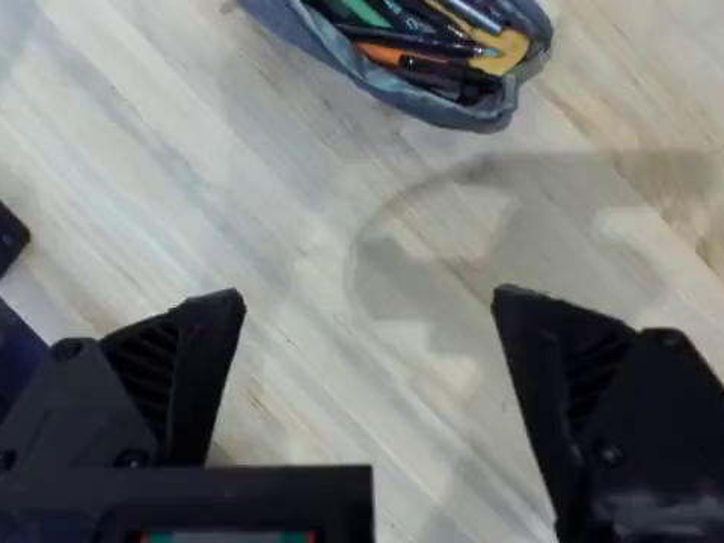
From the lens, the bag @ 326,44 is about 31.6cm away.
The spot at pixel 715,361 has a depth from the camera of 40.5cm.
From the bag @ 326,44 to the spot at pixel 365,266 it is 17.8cm.
